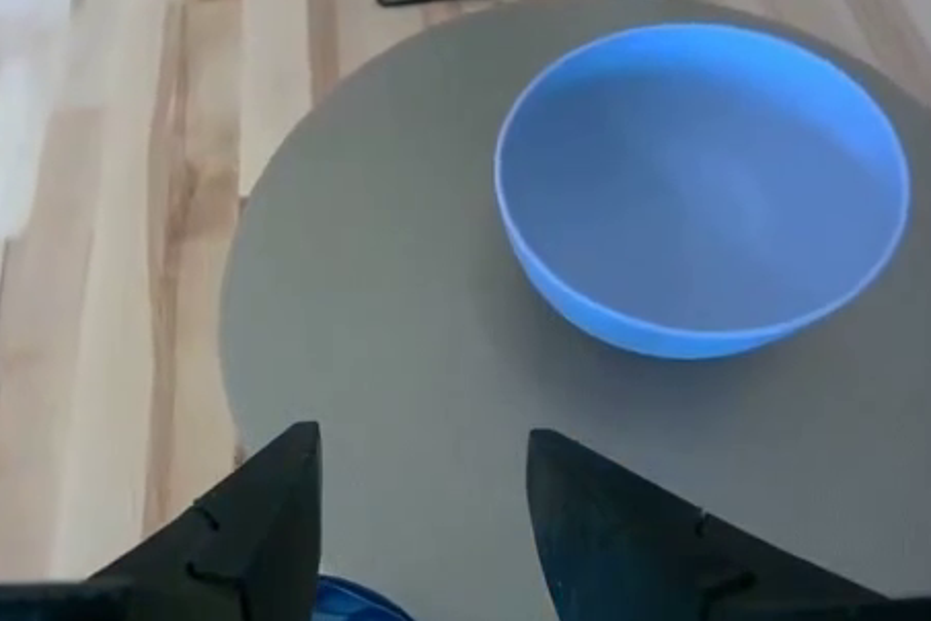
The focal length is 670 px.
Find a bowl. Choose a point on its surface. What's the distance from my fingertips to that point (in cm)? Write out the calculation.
Where the fingertips would meet: pixel (433, 455), depth ≈ 11.0 cm
Bowl: pixel (701, 169), depth ≈ 31.9 cm
Ahead = object depth - fingertip depth = 31.9 - 11.0 = 20.9 cm
Right of the fingertips ≈ 14.9 cm
Down from the fingertips ≈ -10.1 cm
Total distance = √(ahead² + right² + down²) = √(20.9² + 14.9² + (-10.1)²) = 27.6 cm
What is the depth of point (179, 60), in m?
0.434
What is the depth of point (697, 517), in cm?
7.4
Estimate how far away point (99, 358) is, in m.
0.349
